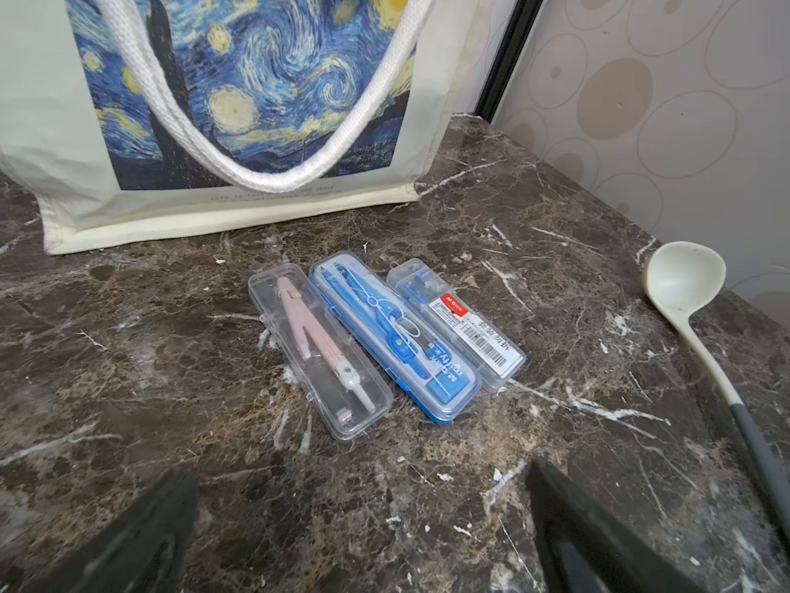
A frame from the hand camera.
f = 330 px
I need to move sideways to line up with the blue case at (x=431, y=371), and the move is 2.0 in to the right.
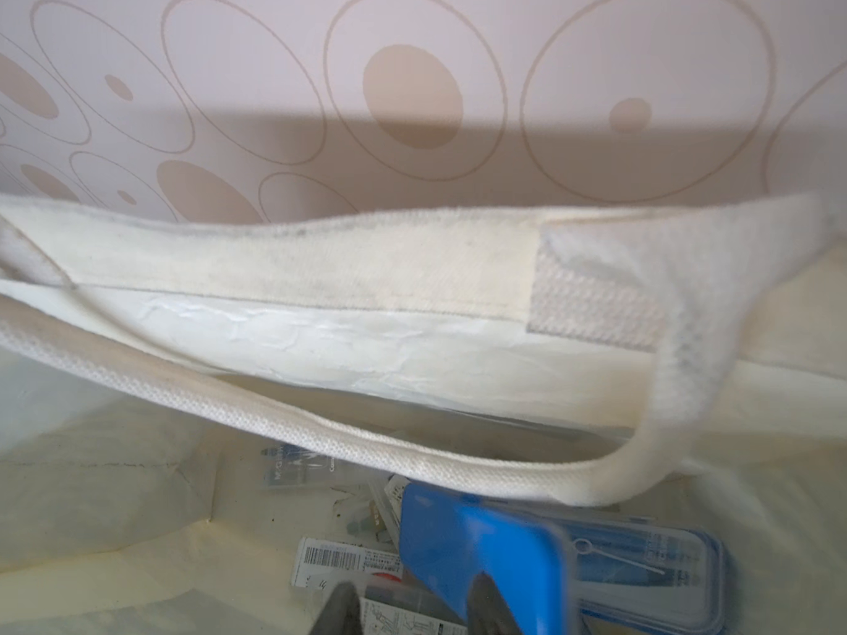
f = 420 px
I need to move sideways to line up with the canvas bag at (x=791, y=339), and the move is 2.6 in to the right.
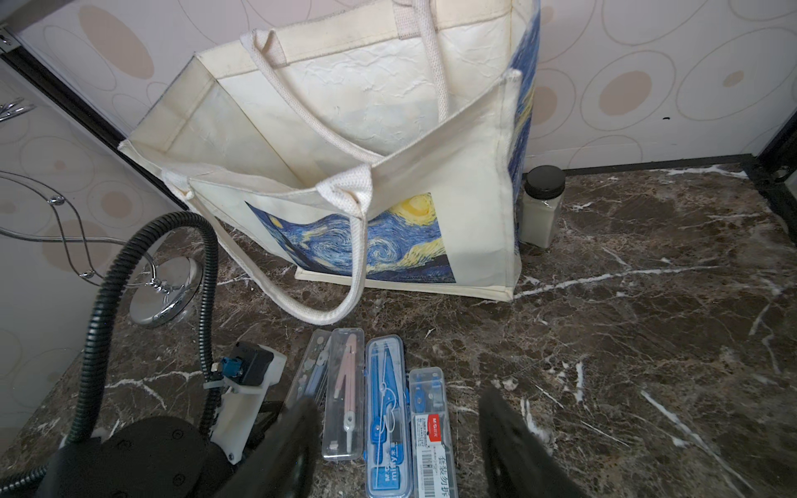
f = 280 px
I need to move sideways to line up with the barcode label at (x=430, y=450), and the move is 1.3 in to the right.
